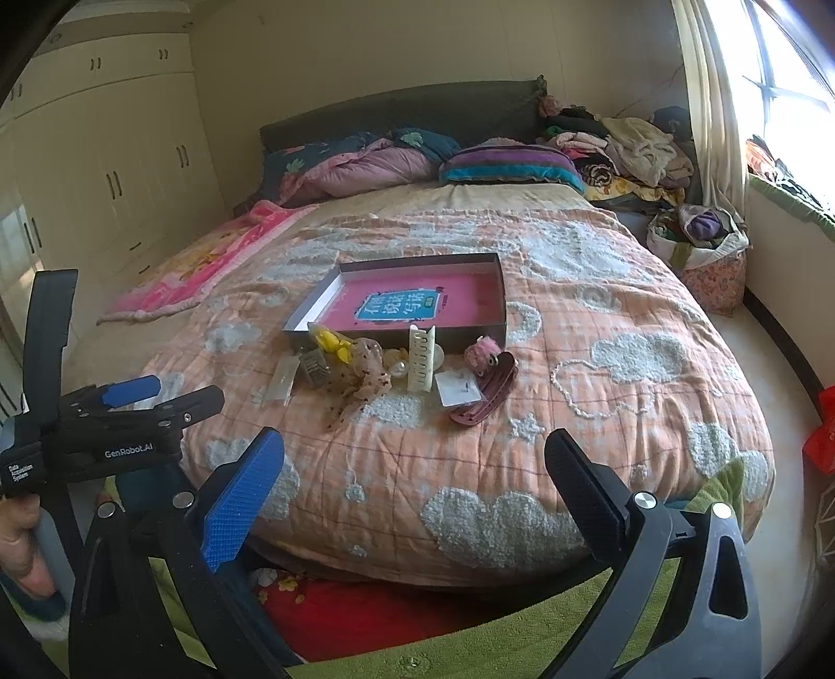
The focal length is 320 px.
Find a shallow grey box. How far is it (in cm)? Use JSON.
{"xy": [453, 338], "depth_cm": 37.8}
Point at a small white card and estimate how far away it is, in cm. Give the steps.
Position in the image: (456, 385)
Edges: (438, 392), (476, 382)
Size in pixels = sqrt((476 - 438)**2 + (392 - 382)**2) = 39 px
Actual size ~ 4.3 cm
Distance from the camera = focal length * actual size / size in pixels = 320 * 4.3 / 39 = 35.3 cm
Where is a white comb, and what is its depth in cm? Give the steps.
Position in the image: (421, 342)
Edges: (419, 390), (422, 330)
Size in pixels = sqrt((422 - 419)**2 + (390 - 330)**2) = 60 px
Actual size ~ 6.7 cm
Distance from the camera = focal length * actual size / size in pixels = 320 * 6.7 / 60 = 35.7 cm
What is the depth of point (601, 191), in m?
1.342
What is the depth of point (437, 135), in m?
1.346
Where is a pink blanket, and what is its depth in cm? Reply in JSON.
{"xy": [183, 281], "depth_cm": 83.0}
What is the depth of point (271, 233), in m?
1.056
